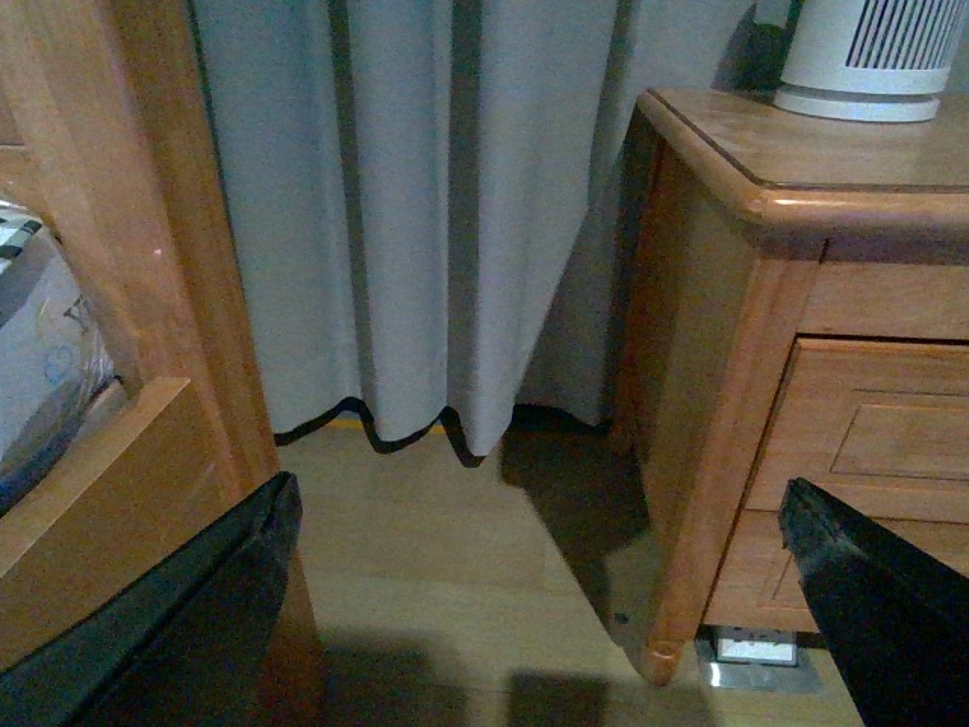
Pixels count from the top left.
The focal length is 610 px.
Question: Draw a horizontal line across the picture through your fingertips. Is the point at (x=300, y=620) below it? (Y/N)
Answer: Y

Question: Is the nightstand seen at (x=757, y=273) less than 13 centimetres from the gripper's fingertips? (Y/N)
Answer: N

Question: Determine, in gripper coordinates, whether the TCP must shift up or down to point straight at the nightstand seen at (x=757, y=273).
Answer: down

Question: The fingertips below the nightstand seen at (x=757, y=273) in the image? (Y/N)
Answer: Y

